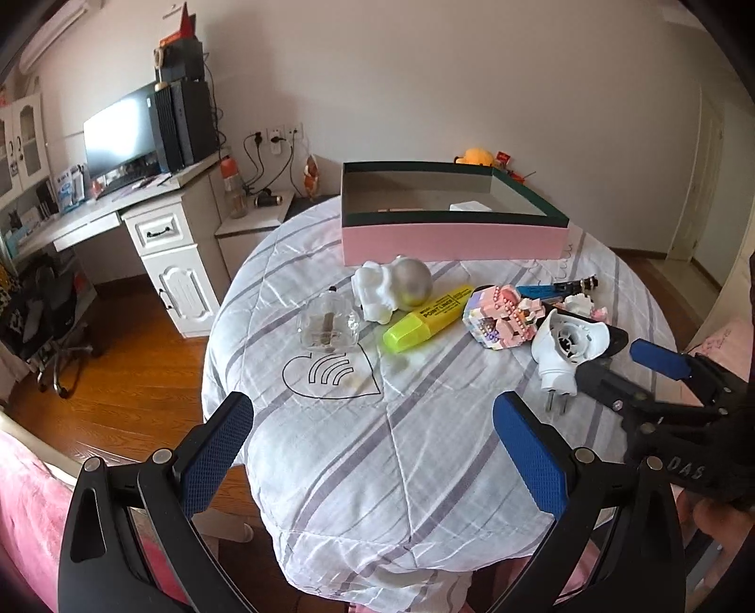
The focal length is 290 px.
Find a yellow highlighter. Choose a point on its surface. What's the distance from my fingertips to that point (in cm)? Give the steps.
Where the fingertips would meet: pixel (370, 386), depth ≈ 13.1 cm
Yellow highlighter: pixel (425, 316), depth ≈ 22.6 cm
Forward = object depth − fingertip depth = 22.6 − 13.1 = 9.5 cm
Right of the fingertips ≈ 4.3 cm
Down from the fingertips ≈ -3.0 cm
Straight-line distance = √(forward² + right² + down²) = √(9.5² + 4.3² + (-3.0)²) = 10.9 cm
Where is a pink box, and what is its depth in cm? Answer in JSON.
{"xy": [453, 240], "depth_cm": 29.7}
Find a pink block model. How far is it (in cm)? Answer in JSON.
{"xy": [500, 316], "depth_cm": 19.4}
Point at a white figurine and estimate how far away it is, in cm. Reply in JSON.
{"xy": [392, 287], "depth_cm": 21.8}
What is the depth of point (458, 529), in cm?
12.1
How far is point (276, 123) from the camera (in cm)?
109.3
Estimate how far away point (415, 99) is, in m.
1.083
